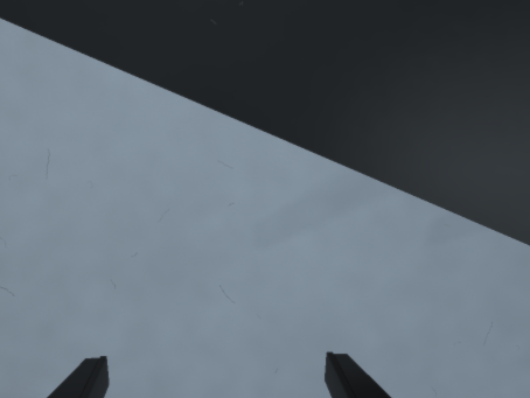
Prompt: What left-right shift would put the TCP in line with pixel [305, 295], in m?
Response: 0.040 m right

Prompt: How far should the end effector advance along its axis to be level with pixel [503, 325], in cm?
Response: 5.4 cm

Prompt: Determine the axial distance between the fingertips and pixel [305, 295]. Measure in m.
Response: 0.052 m

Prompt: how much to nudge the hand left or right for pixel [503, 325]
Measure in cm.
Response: 13.5 cm right

